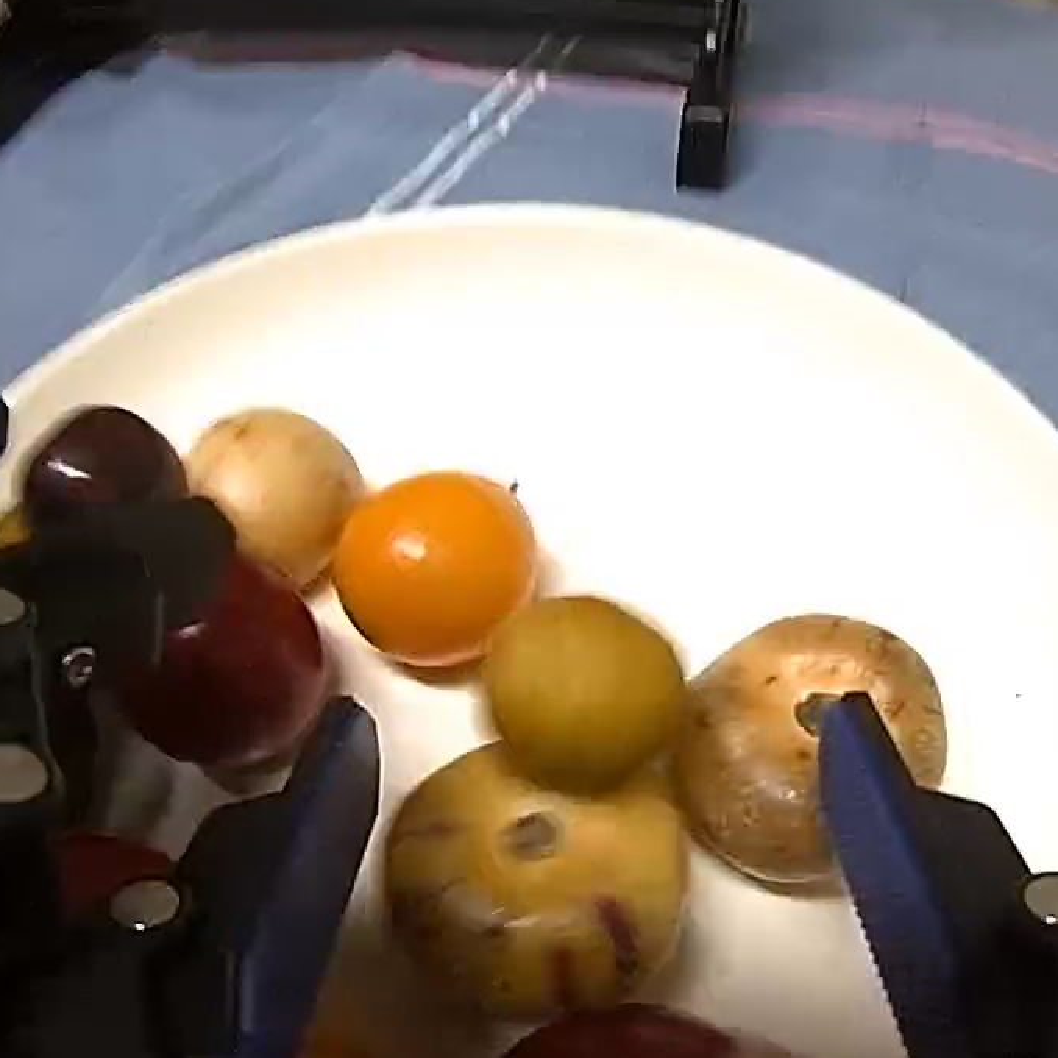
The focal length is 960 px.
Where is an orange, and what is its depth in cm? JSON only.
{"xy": [439, 556], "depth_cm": 16.2}
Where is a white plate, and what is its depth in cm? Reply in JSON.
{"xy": [724, 429], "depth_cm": 21.6}
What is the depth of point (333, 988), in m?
0.136
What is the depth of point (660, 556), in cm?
19.8
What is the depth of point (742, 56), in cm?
39.6
